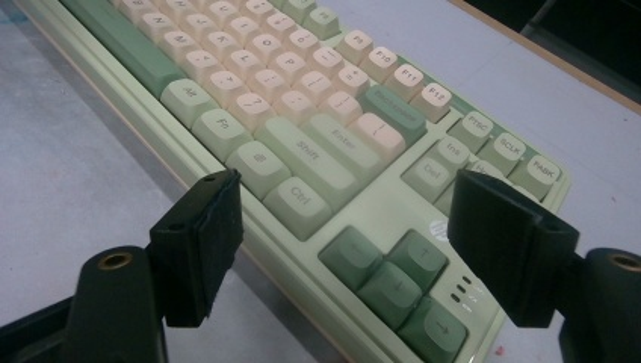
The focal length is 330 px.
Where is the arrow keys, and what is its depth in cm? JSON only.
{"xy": [396, 282], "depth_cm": 11.5}
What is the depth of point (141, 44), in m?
0.159
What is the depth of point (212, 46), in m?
0.171
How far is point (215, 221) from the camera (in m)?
0.076
